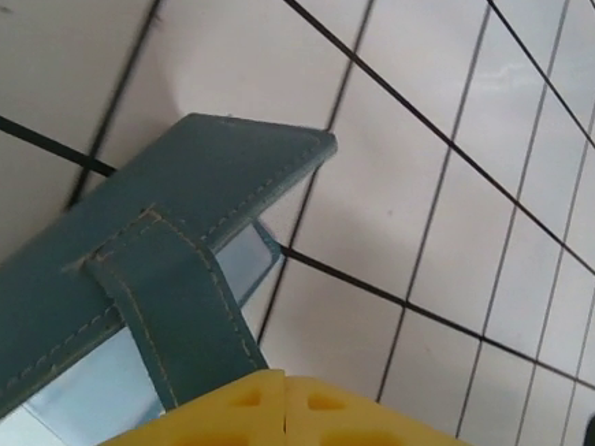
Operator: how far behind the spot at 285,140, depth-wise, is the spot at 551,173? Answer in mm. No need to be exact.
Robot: about 299 mm
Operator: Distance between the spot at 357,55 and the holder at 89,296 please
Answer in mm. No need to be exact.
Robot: about 193 mm
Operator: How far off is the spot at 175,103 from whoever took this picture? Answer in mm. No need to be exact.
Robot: about 197 mm
